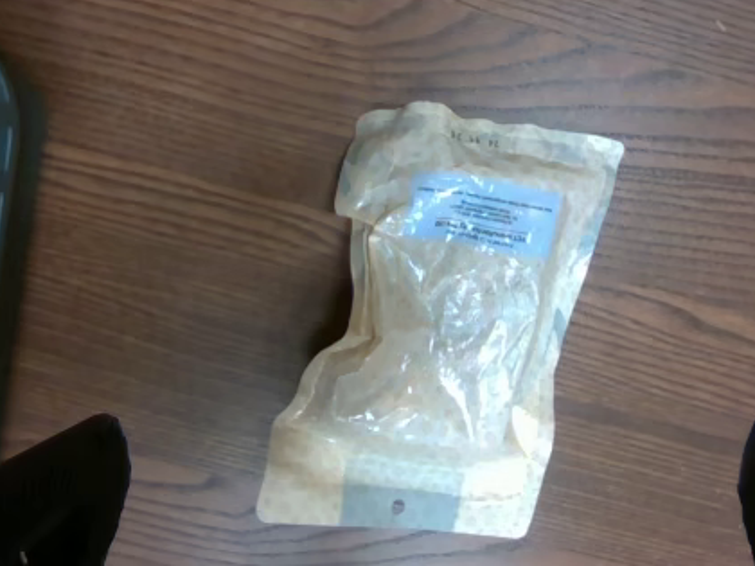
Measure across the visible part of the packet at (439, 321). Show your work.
Real size: about 22.4 cm
Edge pixels: (390, 527), (488, 122)
Apparent size = sqrt((488 - 390)^2 + (527 - 122)^2) = 417 px
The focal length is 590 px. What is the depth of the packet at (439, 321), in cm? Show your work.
Depth = focal length * real size / apparent size = 590 * 22.4 / 417 = 31.7 cm
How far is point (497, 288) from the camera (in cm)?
29.0
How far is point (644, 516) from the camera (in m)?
0.344
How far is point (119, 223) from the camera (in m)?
0.317
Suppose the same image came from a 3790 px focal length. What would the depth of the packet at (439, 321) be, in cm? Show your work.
Depth = focal length * real size / apparent size = 3790 * 22.4 / 417 = 203.6 cm
